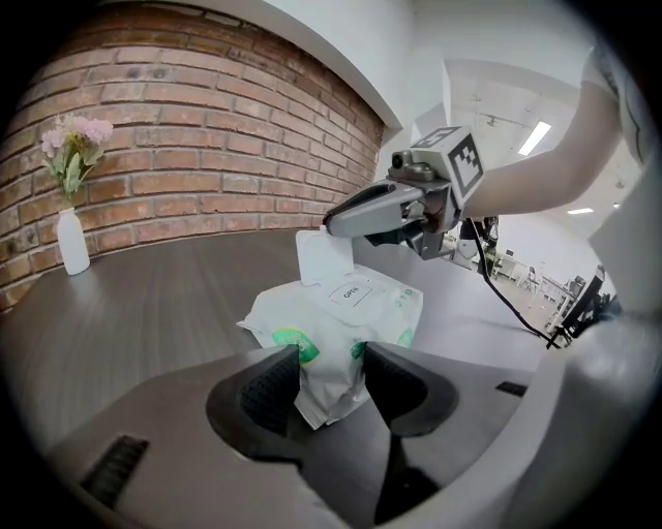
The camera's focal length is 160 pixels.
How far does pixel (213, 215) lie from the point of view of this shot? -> 382 millimetres
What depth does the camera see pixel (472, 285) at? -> 378 millimetres
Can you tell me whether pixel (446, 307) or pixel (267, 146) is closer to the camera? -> pixel (446, 307)
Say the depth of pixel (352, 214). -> 137 millimetres
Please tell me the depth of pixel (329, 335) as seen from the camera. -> 102 millimetres
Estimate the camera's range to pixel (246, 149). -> 371 millimetres
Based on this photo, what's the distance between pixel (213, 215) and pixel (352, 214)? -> 449 millimetres
